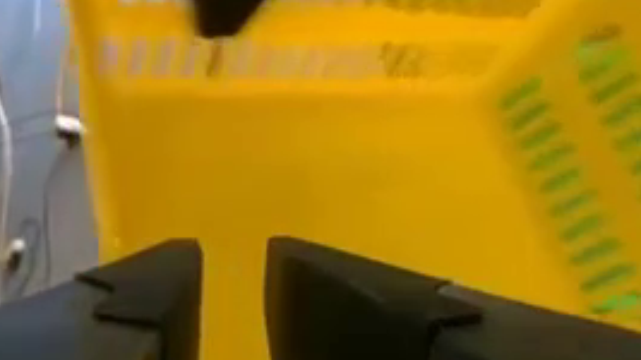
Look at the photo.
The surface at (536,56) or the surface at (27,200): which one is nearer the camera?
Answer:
When the surface at (536,56) and the surface at (27,200) are compared by distance to the camera, the closer is the surface at (536,56).
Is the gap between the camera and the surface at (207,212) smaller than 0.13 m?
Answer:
no
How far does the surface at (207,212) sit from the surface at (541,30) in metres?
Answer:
Measured in 3D, the distance from the surface at (541,30) to the surface at (207,212) is 0.118 m.
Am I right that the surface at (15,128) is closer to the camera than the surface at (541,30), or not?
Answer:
no
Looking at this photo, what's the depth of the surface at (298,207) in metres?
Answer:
The surface at (298,207) is at a depth of 0.214 m.
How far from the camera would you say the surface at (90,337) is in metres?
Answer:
The camera is separated from the surface at (90,337) by 0.060 m.
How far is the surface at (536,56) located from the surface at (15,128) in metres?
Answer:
distance from the surface at (536,56) to the surface at (15,128) is roughly 2.846 m
